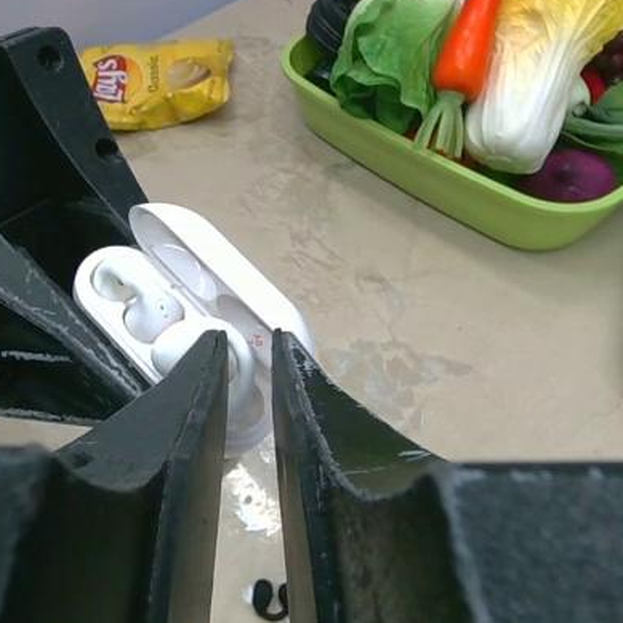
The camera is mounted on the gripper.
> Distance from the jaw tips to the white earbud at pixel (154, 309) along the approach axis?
0.4 inches
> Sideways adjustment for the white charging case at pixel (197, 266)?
Left 0.5 inches
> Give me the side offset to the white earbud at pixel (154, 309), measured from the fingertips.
Left 0.9 inches
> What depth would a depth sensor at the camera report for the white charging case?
6.3 inches
